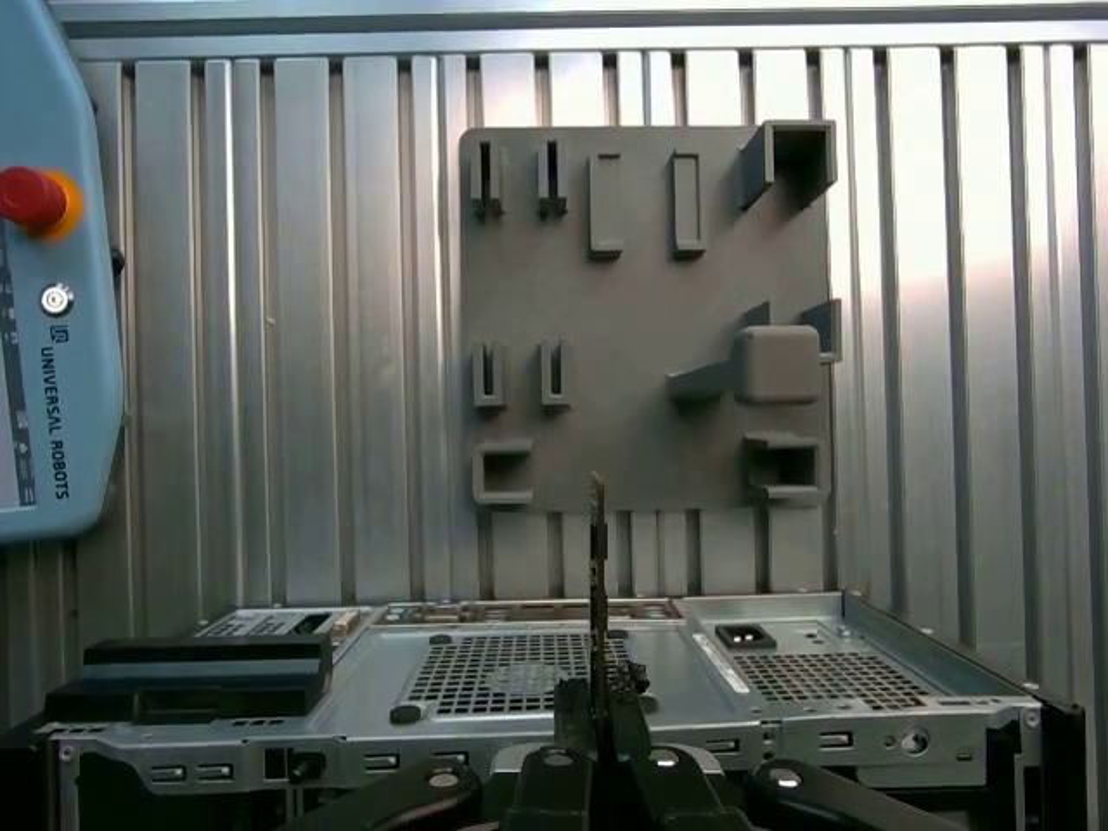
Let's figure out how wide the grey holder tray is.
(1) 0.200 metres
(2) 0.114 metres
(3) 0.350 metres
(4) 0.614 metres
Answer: (1)
